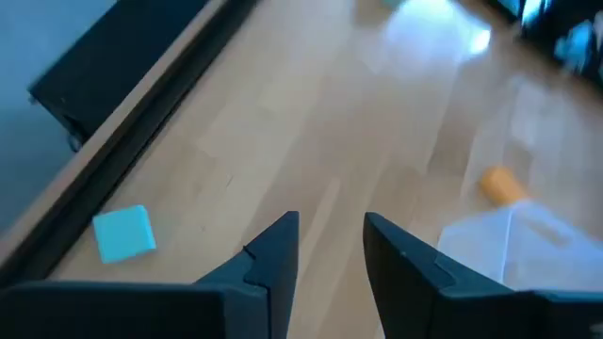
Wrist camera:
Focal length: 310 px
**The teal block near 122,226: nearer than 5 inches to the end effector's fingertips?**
Nope.

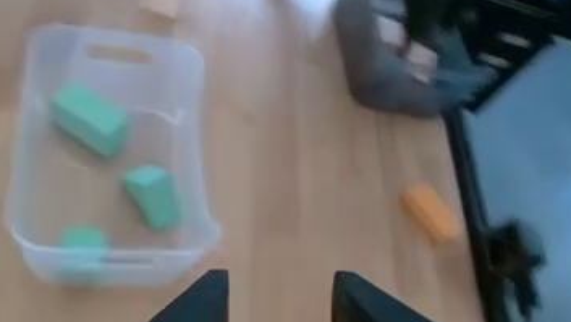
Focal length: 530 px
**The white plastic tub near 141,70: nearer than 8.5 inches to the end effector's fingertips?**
Nope.

